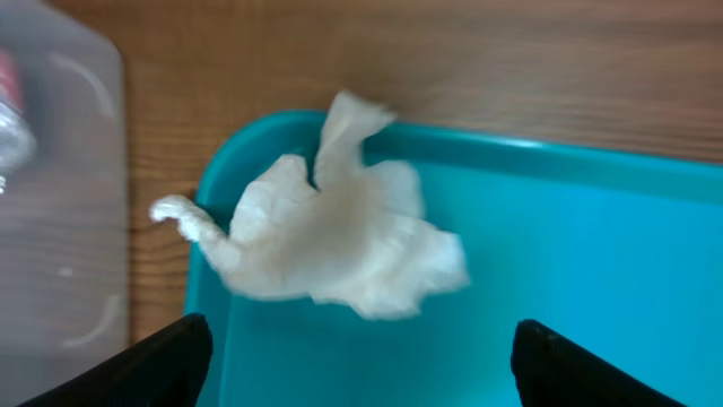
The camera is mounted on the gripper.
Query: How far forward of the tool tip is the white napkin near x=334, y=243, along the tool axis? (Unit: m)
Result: I'd say 0.049 meters.
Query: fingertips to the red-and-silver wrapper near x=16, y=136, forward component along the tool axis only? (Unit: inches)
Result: Estimated 4.4 inches.
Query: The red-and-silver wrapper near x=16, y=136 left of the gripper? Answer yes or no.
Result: yes
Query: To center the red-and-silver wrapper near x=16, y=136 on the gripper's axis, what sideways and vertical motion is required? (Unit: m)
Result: It's 0.176 meters to the left and 0.022 meters up.
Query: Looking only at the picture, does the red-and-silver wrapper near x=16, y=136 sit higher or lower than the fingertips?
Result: In the picture, the red-and-silver wrapper near x=16, y=136 appears higher than the fingertips.
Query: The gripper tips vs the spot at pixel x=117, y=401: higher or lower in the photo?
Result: The gripper tips are higher in the photo.
